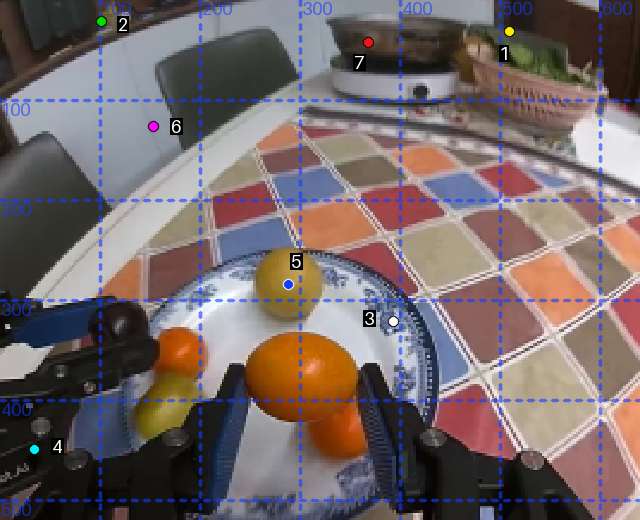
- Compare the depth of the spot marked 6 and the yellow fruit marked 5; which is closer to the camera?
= yellow fruit marked 5
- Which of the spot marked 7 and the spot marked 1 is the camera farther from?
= spot marked 1
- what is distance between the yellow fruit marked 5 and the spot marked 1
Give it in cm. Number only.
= 111.3
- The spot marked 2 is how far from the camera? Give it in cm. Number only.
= 85.4
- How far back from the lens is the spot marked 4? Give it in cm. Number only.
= 5.8
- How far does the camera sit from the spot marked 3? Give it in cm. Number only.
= 22.8
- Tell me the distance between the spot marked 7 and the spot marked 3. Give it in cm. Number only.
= 47.8
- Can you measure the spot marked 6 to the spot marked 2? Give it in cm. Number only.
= 57.3
